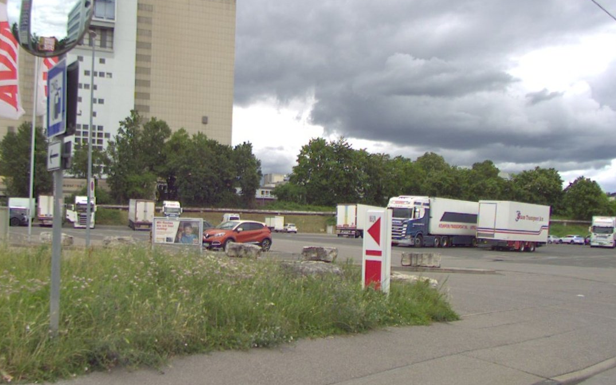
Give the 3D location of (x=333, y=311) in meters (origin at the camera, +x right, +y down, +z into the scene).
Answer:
(0.29, 1.41, 7.05)

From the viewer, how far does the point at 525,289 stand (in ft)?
48.6

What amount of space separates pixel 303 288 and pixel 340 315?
2.05 ft

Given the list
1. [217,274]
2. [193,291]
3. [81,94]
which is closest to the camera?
[81,94]

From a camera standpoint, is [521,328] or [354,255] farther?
[354,255]

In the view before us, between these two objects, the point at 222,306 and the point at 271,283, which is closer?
the point at 222,306

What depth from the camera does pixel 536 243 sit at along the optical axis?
5226 centimetres

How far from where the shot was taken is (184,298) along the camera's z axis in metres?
5.91

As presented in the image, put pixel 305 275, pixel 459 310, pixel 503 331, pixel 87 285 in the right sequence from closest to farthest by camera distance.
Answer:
1. pixel 87 285
2. pixel 305 275
3. pixel 503 331
4. pixel 459 310

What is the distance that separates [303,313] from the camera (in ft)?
22.1

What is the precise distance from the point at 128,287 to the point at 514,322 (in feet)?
20.3

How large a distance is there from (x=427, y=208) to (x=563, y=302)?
113 feet

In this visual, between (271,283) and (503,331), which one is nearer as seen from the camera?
(271,283)

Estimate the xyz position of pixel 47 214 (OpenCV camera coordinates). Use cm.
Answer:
(-3207, 248, 6625)

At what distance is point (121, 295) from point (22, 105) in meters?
21.5

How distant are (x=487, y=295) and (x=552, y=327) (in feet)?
12.2

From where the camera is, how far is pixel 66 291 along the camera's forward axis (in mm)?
5404

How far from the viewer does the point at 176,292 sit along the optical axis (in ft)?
20.6

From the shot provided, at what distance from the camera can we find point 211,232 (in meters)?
28.2

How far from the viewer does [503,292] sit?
14.0 metres

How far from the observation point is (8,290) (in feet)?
16.3

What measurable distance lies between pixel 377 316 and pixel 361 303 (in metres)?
0.25

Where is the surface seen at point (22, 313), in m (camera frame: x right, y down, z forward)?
(-2.66, 1.08, 4.93)
